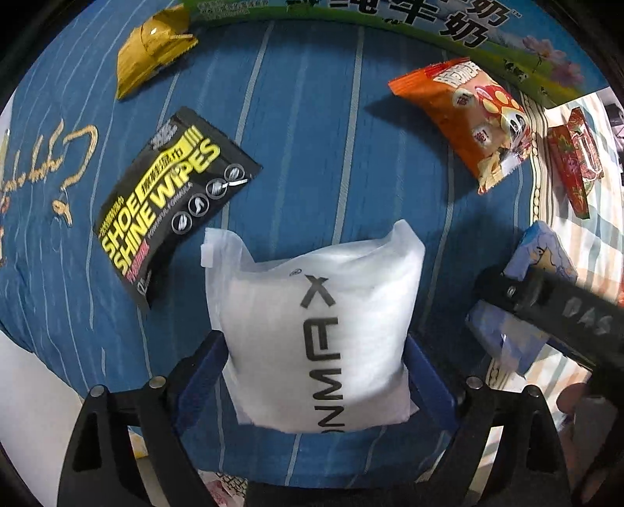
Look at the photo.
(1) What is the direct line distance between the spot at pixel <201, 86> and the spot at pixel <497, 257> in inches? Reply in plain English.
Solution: The segment joining the spot at pixel <201, 86> and the spot at pixel <497, 257> has a length of 7.6 inches.
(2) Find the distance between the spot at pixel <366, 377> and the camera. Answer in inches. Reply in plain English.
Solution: The spot at pixel <366, 377> appears at a camera distance of 3.4 inches.
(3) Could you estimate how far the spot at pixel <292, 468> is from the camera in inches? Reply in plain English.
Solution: The range from the camera to the spot at pixel <292, 468> is 5.7 inches.
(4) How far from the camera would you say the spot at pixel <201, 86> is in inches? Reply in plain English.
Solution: From the lens, the spot at pixel <201, 86> is about 3.6 inches away.
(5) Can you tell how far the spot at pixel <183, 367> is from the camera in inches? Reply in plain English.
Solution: Relative to the camera, the spot at pixel <183, 367> sits at a depth of 2.9 inches.
